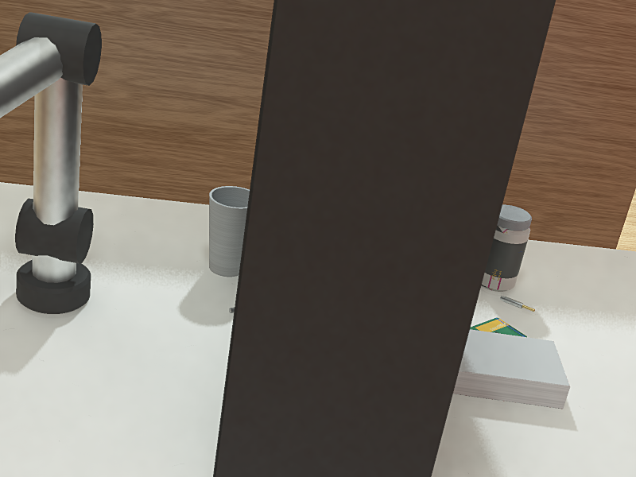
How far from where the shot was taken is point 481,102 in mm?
707

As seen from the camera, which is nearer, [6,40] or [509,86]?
[509,86]

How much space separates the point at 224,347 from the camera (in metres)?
1.136

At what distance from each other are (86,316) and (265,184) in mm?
484

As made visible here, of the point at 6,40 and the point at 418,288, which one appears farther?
the point at 6,40

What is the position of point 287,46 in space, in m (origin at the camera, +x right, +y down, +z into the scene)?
(-0.023, -0.141, 0.702)

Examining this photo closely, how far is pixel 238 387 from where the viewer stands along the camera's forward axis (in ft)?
2.759

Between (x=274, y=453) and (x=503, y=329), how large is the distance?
1.635ft

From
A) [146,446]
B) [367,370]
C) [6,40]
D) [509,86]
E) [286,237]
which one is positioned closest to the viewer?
[509,86]

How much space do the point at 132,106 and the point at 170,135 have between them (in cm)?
8.3

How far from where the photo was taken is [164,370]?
3.541 ft

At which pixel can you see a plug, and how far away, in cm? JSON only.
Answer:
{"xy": [515, 303], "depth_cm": 132.9}

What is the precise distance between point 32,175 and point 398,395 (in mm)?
1087

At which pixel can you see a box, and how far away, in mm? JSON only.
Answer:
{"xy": [512, 370], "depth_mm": 1125}

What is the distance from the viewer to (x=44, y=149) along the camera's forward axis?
1.064 metres

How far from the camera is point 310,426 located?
85.2cm

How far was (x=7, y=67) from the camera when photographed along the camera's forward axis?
96.1cm

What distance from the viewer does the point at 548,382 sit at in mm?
1112

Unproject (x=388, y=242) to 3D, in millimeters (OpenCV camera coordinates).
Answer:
(56, 4, 765)
